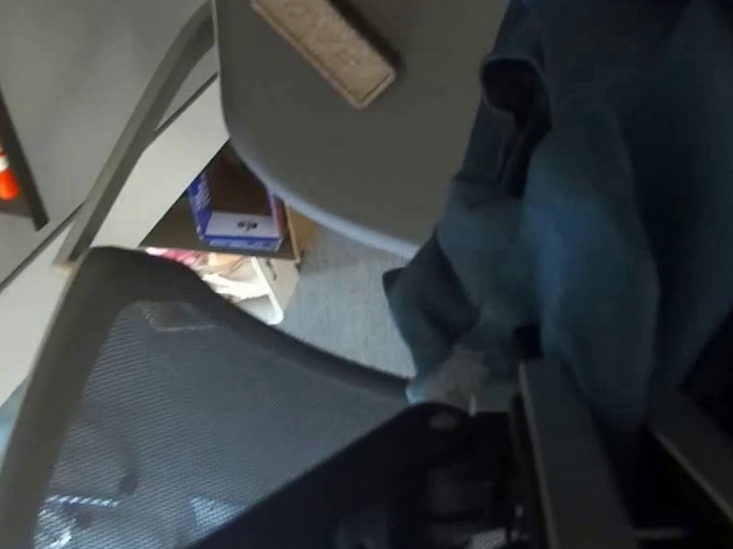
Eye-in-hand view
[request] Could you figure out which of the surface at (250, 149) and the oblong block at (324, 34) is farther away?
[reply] the surface at (250, 149)
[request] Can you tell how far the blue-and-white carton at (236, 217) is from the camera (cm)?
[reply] 153.1 centimeters
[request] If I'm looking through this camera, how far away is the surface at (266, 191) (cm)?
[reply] 150.1 centimeters
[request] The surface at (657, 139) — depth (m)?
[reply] 0.143 meters
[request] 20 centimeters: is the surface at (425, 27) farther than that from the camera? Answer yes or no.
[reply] yes
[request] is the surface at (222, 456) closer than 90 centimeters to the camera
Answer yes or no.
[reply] yes
